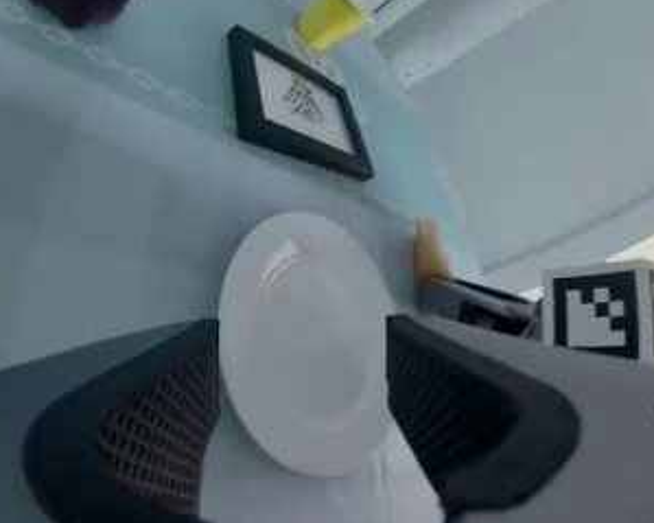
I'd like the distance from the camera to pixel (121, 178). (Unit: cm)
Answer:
approx. 13.6 cm
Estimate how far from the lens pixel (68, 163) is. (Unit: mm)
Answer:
approx. 116 mm
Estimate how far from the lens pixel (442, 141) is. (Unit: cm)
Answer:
approx. 80.4 cm
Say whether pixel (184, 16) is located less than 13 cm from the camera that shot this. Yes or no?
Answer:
no
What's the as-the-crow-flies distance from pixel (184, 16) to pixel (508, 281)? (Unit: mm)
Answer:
approx. 988 mm
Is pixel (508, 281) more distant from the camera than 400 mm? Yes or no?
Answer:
yes
